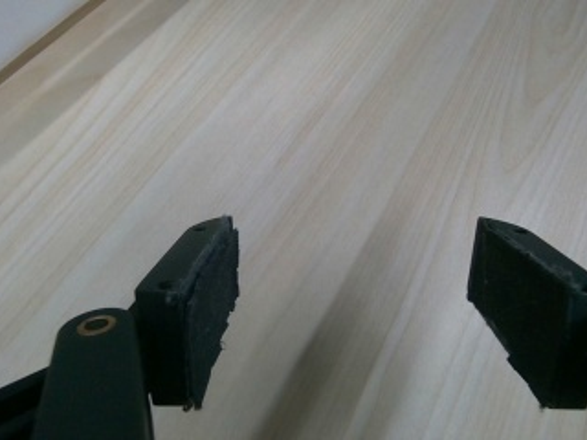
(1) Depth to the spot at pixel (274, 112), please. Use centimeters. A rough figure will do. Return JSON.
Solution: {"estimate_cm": 17}
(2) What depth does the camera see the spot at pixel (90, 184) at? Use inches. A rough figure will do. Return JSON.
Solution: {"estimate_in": 6}
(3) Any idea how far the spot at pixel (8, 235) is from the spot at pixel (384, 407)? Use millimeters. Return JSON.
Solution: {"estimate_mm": 143}
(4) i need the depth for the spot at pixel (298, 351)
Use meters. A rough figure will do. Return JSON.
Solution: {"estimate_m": 0.13}
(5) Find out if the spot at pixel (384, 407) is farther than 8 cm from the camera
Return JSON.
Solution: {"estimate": true}
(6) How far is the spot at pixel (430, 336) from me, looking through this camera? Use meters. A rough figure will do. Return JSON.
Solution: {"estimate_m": 0.14}
